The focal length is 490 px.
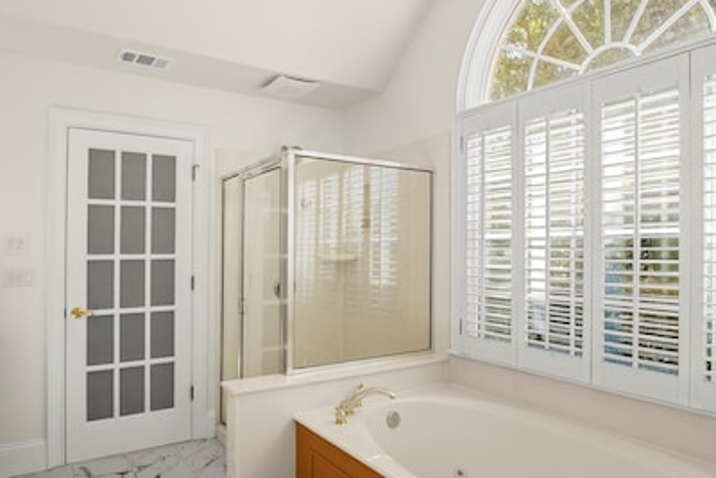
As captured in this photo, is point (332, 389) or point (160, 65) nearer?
point (332, 389)

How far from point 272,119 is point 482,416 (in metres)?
2.44

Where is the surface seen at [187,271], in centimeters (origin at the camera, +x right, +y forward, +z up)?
(-116, 319, -22)

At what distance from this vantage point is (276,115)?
3591 mm

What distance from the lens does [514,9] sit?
9.01 feet

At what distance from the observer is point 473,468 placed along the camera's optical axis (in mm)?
2341

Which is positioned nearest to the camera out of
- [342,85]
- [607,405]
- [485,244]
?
[607,405]

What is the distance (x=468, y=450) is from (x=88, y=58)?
3.01 meters

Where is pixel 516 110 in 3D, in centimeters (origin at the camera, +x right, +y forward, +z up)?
(78, 255, 64)

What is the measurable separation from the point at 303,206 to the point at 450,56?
1.26 m

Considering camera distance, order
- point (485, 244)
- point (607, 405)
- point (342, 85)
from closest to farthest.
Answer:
point (607, 405)
point (485, 244)
point (342, 85)

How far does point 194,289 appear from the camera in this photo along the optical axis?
320 centimetres

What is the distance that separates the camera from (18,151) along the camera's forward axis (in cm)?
266

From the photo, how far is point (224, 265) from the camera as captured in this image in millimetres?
3300

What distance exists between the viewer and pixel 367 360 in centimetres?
272

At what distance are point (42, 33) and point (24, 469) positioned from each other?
7.93 ft

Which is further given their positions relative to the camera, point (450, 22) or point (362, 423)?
point (450, 22)

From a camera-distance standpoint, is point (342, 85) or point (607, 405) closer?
point (607, 405)

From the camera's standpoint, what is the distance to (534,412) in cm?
236

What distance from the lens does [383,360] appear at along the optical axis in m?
2.76

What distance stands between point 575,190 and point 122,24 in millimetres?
2414

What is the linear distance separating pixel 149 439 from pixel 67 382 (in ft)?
2.10

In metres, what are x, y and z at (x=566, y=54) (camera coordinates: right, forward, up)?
(1.01, 2.52, 0.90)
